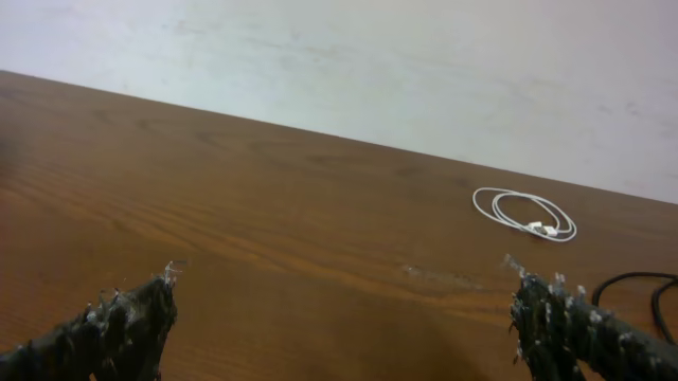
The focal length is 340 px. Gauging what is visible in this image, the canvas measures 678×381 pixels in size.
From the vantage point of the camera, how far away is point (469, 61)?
527 millimetres

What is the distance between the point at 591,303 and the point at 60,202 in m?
0.578

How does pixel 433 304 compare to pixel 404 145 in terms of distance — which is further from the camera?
pixel 404 145

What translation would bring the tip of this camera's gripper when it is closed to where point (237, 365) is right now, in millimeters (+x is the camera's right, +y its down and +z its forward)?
(-71, 95, 155)

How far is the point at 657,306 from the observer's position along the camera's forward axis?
34.9cm

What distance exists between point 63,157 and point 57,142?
0.052 meters

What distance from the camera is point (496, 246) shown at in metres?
0.409

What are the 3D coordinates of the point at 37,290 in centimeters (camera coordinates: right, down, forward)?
(-24.8, 8.5, 28.3)

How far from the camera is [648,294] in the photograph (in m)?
0.367

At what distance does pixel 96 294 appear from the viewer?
0.287 meters

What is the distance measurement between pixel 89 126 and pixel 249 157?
0.895 feet

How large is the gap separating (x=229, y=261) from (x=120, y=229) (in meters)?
0.127

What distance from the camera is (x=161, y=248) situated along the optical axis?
0.341m

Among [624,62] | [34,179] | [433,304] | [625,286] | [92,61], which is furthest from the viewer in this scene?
[92,61]

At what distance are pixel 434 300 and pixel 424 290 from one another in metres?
0.014

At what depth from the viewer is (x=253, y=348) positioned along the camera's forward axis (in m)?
0.263

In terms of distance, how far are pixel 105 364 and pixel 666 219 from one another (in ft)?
2.309

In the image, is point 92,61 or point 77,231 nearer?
point 77,231

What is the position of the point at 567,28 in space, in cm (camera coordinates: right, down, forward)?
(32.7, -22.8, 48.1)

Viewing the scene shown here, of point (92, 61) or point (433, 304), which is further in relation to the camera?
point (92, 61)

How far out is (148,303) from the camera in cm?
8.9

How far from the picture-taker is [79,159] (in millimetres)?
463

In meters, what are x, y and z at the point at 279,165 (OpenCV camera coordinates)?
(-0.084, -0.035, 0.512)

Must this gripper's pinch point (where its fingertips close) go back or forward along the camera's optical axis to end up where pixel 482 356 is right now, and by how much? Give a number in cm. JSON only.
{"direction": "forward", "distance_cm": 18.5}

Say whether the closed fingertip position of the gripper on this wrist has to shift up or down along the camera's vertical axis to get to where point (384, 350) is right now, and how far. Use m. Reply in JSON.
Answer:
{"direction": "down", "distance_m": 0.095}

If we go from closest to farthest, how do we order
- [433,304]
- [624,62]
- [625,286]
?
[433,304] → [625,286] → [624,62]

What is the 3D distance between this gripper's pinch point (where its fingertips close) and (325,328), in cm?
20.8
